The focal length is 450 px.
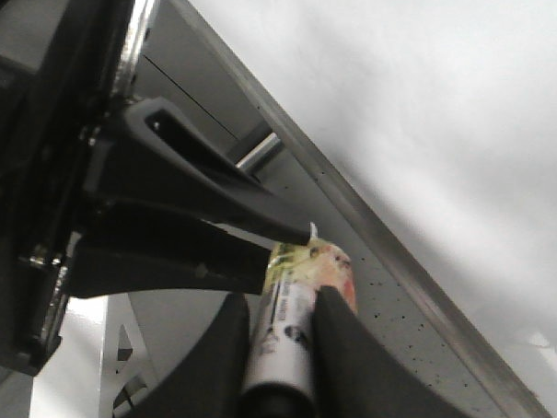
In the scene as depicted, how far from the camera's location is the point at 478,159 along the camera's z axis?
0.187 meters

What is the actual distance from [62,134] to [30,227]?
0.031 metres

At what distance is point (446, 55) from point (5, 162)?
16.4 centimetres

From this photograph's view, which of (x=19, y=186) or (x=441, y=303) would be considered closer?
(x=19, y=186)

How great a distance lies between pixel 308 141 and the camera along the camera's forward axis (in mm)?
301

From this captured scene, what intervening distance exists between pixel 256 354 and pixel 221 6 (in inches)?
13.22

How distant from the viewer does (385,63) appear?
219 millimetres

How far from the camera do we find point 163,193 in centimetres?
14.3

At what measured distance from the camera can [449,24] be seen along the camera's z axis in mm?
181

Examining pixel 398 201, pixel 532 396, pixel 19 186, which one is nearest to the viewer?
pixel 19 186

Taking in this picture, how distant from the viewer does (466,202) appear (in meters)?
0.199

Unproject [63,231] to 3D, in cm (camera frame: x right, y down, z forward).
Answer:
(-7.0, 0.7, 14.8)

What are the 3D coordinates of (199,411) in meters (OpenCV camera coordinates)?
(-0.012, 0.029, 0.067)

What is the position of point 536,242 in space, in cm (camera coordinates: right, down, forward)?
(9.9, 1.3, 17.4)

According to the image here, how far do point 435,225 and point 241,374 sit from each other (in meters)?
0.160

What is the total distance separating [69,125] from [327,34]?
16.6 centimetres

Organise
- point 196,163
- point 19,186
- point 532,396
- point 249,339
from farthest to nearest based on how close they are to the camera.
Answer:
point 532,396 → point 196,163 → point 19,186 → point 249,339

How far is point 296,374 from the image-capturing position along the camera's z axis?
0.284 ft

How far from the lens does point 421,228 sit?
23.0 cm

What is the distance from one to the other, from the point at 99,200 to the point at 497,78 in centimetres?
15.0

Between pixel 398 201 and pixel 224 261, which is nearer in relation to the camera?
pixel 224 261

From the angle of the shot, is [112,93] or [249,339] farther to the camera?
[112,93]

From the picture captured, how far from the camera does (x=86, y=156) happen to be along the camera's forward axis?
5.61 inches
